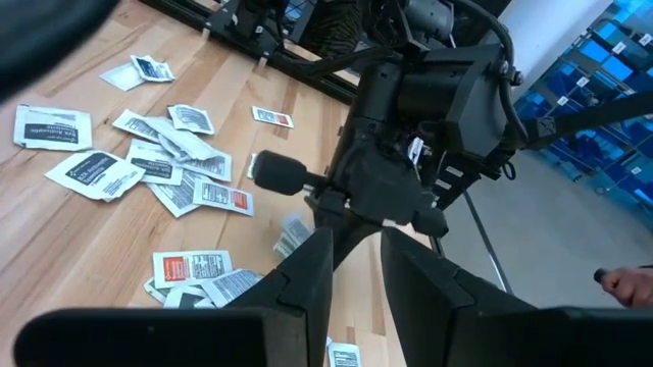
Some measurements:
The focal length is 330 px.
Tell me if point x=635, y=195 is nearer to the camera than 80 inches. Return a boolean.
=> false
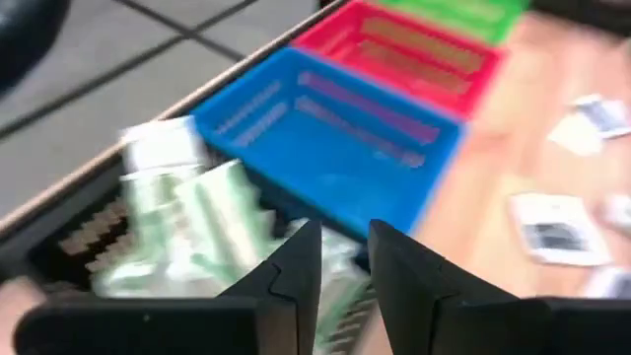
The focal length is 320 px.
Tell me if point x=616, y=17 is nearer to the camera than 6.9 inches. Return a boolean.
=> false
